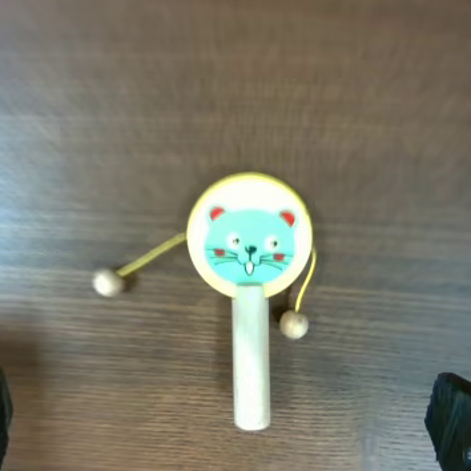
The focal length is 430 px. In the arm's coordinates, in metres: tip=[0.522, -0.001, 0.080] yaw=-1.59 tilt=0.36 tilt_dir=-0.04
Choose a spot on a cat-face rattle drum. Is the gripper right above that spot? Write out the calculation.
Cat-face rattle drum: pixel (249, 232)
Spot straight below the gripper: (225, 302)
Error right in the picture ≈ 0.009 m
Error up in the picture ≈ 0.028 m
Picture right, in the arm's axes = (cos(yaw), sin(yaw)) = (cos(-1.59), sin(-1.59)) = (-0.019, -1.000)
Picture up, in the arm's axes = (-sin(yaw), cos(yaw)) = (1.000, -0.019)
Move = error right · picture right + error up · picture up = 0.009 · (-0.019, -1.000) + 0.028 · (1.000, -0.019) = (0.028, -0.010) m
New position = tip + move = (0.522, -0.001) + (0.028, -0.010) = (0.550, -0.011) m
Length of the move = √(0.028² + (-0.010)²) = 0.030 m
Lined up (within 0.02 m)? 0.030 ≥ 0.02, so no
